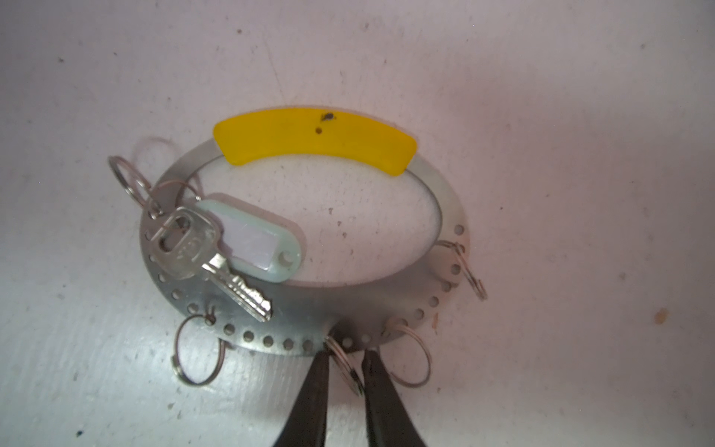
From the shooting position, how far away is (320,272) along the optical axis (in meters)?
0.106

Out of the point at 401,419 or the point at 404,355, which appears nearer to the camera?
the point at 401,419

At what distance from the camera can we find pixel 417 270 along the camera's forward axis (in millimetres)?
108

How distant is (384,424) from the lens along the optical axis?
0.061m

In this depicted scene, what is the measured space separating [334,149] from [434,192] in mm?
47

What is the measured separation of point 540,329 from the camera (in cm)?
11.3

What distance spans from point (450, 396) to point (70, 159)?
18.3 cm

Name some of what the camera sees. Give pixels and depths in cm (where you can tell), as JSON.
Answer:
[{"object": "yellow sleeve", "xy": [315, 138], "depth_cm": 10.3}, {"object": "keyring", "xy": [453, 209]}]

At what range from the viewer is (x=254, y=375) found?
0.342 ft

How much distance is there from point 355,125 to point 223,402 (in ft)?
0.393

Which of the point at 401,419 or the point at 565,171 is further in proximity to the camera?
the point at 565,171

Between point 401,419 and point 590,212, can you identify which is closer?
point 401,419

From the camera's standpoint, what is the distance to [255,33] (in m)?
0.105

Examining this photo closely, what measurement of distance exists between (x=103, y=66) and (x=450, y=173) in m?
0.150

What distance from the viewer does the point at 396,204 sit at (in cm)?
10.9

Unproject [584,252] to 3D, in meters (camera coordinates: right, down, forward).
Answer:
(0.112, 0.013, 0.115)

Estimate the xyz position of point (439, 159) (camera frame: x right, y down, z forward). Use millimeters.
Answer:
(43, -26, 110)

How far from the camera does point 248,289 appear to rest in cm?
10.4
